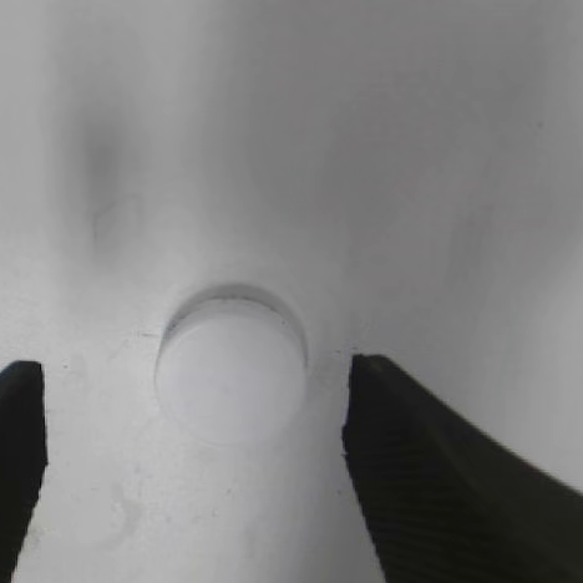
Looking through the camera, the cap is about 163 millimetres away.
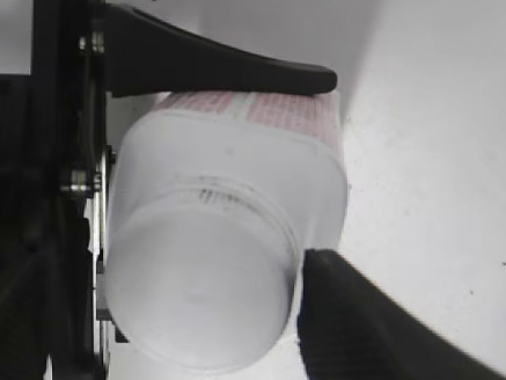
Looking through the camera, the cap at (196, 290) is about 112 millimetres away.
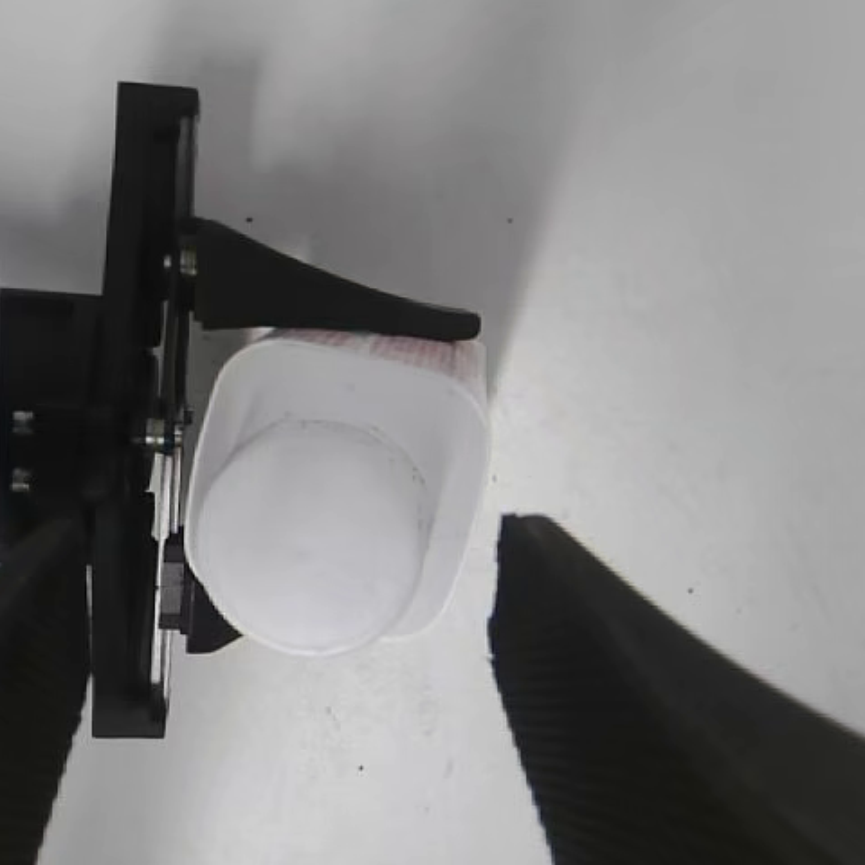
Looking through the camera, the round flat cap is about 146 millimetres away.
